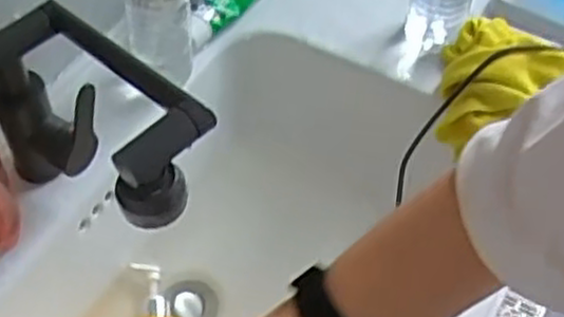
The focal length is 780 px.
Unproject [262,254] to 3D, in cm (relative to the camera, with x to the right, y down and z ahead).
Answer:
(-2.0, 9.6, 79.9)

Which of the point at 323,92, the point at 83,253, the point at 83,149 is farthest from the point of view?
the point at 323,92

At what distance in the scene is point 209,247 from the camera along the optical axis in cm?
79.2

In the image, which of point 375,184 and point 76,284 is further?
point 375,184

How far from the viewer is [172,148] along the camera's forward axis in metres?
0.528

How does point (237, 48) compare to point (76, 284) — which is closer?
point (76, 284)

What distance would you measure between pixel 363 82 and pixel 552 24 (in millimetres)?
696

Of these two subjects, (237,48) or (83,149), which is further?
(237,48)

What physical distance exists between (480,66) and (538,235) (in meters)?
0.426

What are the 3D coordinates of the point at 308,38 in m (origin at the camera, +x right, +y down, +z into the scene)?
(0.029, -0.127, 0.830)

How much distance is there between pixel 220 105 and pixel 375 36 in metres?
0.188

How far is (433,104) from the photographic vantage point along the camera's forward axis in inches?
31.11

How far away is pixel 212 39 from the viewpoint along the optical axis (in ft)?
2.649

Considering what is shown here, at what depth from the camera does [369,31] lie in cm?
85.3

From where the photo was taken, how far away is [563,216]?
0.336m

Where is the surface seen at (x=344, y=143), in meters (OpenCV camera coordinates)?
(0.064, -0.016, 0.806)

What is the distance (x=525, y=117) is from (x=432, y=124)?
1.249 ft

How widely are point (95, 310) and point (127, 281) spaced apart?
0.041 m

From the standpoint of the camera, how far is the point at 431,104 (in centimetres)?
79.1

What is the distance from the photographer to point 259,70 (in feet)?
2.660

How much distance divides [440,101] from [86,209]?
35.9cm

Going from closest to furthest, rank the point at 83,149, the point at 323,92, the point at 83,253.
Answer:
the point at 83,149
the point at 83,253
the point at 323,92

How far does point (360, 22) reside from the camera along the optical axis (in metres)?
0.856
